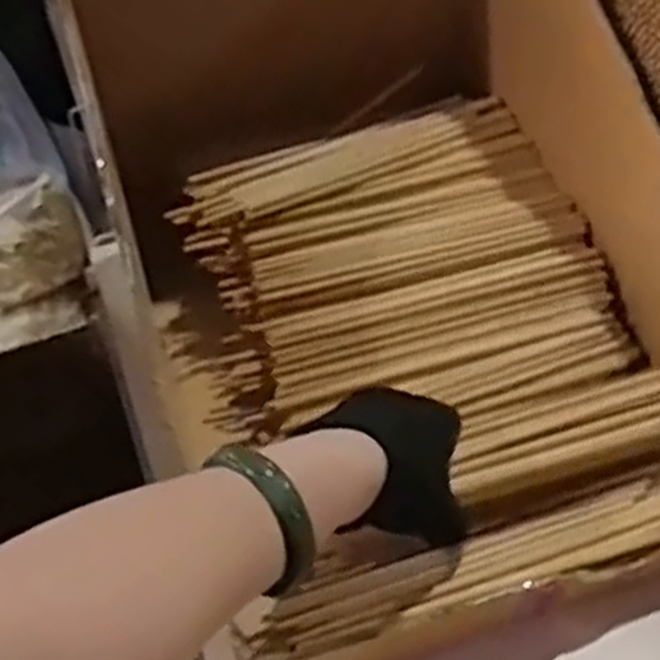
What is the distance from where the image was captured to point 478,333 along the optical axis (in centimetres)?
65.2

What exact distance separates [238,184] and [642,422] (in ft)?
1.120

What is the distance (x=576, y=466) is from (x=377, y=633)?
15.4cm

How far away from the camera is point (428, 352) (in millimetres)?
648

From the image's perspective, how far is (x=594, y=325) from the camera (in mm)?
646

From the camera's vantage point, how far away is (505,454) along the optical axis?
0.554 metres

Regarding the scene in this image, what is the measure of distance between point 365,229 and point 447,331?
0.099 meters

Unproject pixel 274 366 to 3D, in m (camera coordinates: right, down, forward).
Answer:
(-0.034, 0.024, 0.638)

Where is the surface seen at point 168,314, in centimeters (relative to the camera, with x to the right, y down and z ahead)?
(-12.2, -1.1, 77.6)

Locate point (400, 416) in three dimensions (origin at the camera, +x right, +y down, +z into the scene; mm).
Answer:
(41, 49, 545)

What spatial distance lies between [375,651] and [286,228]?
30.4 cm

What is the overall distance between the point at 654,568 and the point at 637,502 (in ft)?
0.134

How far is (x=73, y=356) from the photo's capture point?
0.913m

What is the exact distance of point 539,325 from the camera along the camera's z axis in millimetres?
649

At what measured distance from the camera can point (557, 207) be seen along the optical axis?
27.63 inches

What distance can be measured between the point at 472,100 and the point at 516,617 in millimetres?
434

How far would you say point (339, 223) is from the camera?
697mm

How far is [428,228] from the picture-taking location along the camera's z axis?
0.696 m
